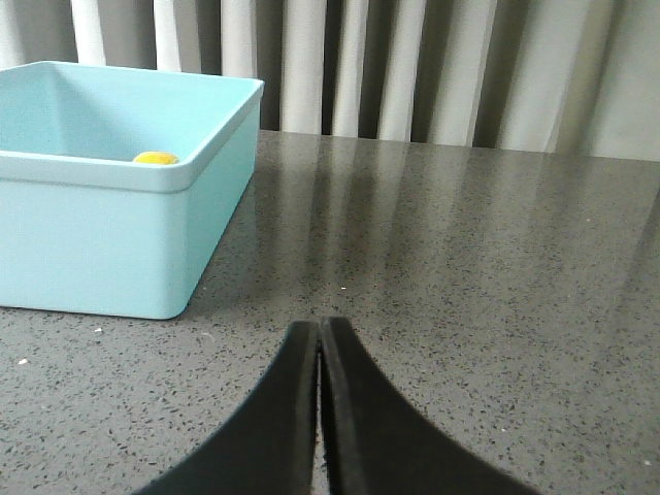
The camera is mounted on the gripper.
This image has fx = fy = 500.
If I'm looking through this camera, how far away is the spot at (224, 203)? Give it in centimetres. Approximately 41.0 centimetres
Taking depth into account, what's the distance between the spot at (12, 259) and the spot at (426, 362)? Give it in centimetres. Approximately 24.8 centimetres
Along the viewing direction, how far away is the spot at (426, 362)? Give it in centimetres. Approximately 30.1 centimetres
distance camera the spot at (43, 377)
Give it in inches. Approximately 10.5 inches
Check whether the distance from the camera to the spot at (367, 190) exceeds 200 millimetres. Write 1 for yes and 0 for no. 1
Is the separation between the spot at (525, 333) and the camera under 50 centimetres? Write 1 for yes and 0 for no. 1
